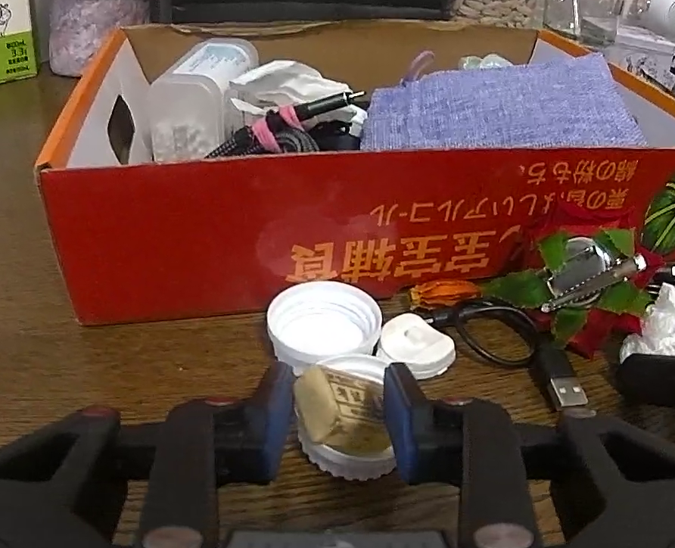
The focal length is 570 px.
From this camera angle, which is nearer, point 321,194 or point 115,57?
point 321,194

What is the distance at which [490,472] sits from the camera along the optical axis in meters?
0.077

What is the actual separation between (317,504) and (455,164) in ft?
0.412

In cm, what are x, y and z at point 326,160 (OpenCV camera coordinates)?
(-0.4, -3.8, 18.7)

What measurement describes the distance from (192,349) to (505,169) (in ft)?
0.449

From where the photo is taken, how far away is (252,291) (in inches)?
8.60

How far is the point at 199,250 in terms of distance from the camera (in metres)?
0.200

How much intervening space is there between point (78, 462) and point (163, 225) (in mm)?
124

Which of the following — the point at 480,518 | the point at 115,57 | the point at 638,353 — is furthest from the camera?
the point at 115,57

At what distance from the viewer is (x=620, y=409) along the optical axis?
7.50 inches

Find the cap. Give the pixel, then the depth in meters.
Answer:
(348,467), 0.157 meters

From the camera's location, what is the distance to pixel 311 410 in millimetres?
157

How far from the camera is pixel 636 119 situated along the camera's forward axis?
315 millimetres

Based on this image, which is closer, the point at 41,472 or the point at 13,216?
the point at 41,472

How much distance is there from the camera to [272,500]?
0.524 feet

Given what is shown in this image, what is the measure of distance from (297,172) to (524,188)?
0.092 metres

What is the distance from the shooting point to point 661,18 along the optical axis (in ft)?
1.893

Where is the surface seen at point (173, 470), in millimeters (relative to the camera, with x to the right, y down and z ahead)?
(-24, 29, 77)
